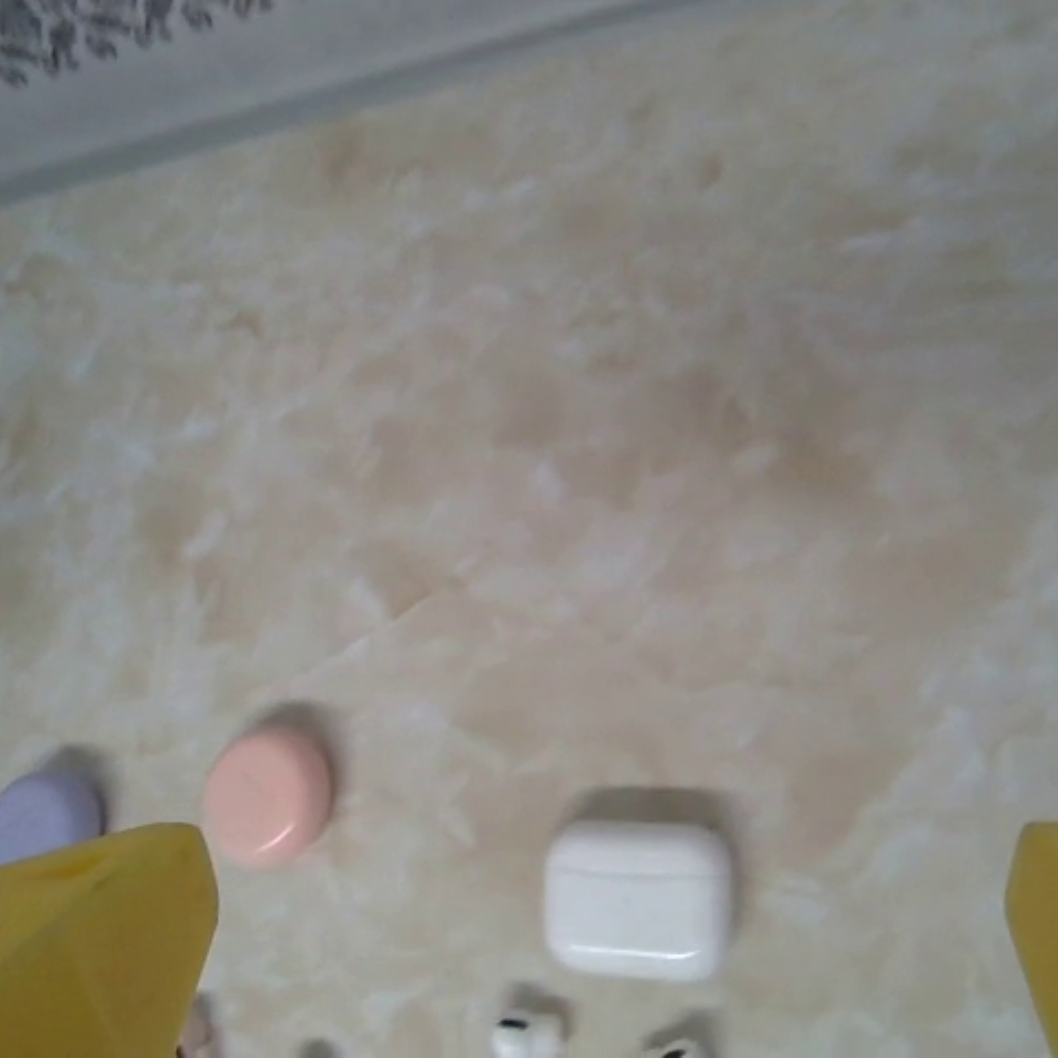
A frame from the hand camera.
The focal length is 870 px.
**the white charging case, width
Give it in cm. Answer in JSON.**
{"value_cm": 6}

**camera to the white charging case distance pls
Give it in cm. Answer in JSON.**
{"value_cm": 27}

